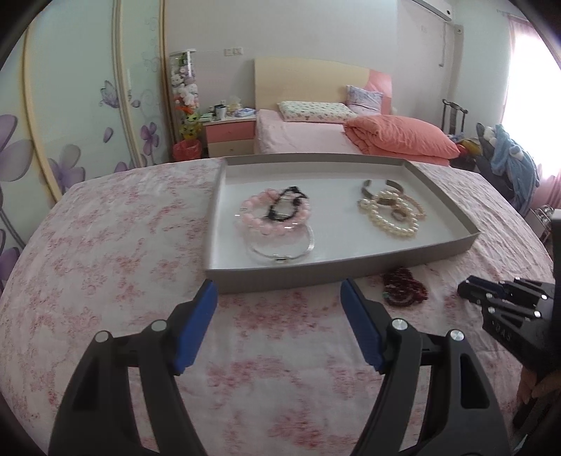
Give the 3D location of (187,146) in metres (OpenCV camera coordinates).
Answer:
(-0.850, -0.761, 1.752)

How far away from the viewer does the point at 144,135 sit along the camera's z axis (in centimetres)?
130.2

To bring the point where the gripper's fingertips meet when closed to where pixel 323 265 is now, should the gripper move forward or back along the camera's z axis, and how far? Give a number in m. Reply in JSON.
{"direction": "forward", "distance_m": 0.030}

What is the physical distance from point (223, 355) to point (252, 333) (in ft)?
0.094

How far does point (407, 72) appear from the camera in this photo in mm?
1694

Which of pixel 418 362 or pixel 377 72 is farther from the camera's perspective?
pixel 377 72

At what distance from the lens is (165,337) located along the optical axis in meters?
0.064

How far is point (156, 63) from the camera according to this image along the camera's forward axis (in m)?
1.236

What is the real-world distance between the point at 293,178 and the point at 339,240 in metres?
0.132

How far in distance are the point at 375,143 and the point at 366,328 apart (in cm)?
121.1

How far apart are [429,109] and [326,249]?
3.101 metres

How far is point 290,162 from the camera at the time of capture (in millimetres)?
318

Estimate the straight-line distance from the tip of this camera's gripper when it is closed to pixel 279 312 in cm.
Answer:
4.7

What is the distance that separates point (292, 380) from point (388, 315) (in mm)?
90

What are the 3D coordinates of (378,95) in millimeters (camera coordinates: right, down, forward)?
(1035, -1399, 1767)

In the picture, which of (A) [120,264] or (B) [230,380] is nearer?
(B) [230,380]

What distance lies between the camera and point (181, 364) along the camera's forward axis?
0.060m

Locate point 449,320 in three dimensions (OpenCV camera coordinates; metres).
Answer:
(0.164, 0.088, 0.145)

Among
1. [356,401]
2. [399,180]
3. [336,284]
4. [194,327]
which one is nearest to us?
[194,327]

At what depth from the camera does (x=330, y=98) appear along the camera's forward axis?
6.042 ft

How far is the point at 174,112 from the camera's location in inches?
66.06

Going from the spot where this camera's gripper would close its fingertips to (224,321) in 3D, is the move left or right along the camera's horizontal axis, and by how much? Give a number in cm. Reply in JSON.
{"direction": "left", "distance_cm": 4.3}

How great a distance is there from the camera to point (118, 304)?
0.153 metres

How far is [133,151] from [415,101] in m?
3.017

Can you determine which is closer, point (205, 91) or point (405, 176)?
point (405, 176)

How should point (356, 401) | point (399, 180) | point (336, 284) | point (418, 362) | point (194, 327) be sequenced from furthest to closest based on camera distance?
point (399, 180) > point (336, 284) > point (356, 401) > point (194, 327) > point (418, 362)

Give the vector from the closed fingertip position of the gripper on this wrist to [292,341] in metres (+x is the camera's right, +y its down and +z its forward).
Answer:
(0.010, 0.049, 0.015)
